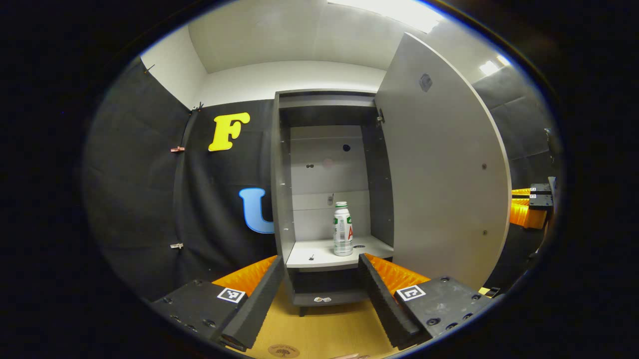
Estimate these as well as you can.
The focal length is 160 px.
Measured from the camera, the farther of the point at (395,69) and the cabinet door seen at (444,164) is the point at (395,69).
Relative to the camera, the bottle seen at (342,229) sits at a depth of nineteen inches.
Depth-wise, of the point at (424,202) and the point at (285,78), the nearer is the point at (424,202).
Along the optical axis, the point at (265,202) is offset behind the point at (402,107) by twenty-two inches.
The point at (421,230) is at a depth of twelve inches.
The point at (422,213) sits twelve inches from the camera.
